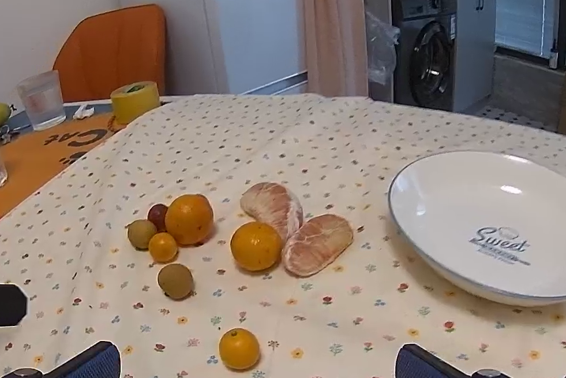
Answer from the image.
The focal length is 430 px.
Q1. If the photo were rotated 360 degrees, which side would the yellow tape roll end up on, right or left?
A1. left

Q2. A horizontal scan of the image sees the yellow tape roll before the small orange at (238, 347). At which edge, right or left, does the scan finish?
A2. right

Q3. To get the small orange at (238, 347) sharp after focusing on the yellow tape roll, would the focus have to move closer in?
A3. yes

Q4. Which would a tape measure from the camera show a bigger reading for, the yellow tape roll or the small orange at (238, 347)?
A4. the yellow tape roll

